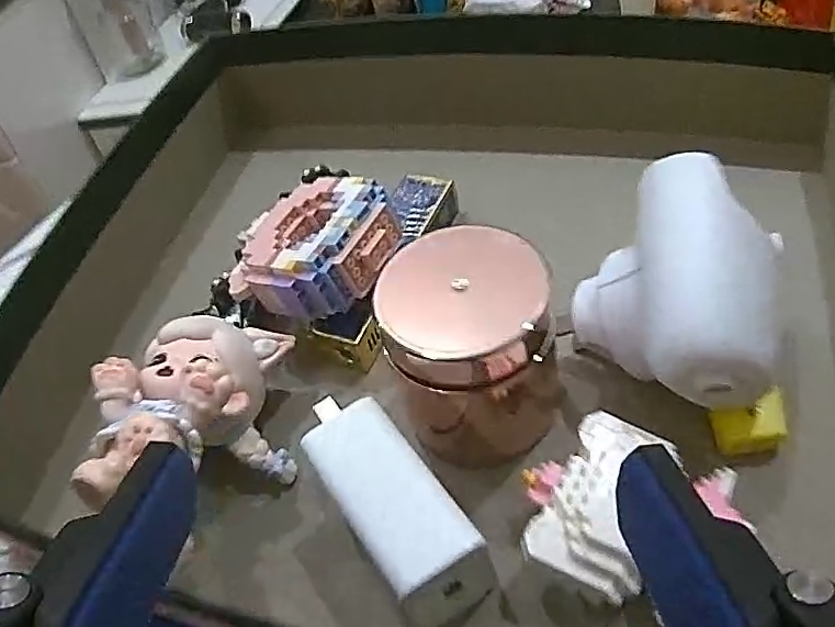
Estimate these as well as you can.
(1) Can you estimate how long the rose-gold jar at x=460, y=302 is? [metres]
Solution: 0.066 m.
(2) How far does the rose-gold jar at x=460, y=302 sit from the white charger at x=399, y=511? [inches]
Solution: 2.1 in.
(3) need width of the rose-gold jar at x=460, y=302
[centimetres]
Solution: 3.9 cm.
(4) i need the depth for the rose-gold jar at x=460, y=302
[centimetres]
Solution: 16.5 cm.
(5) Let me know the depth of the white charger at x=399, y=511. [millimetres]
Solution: 147 mm.
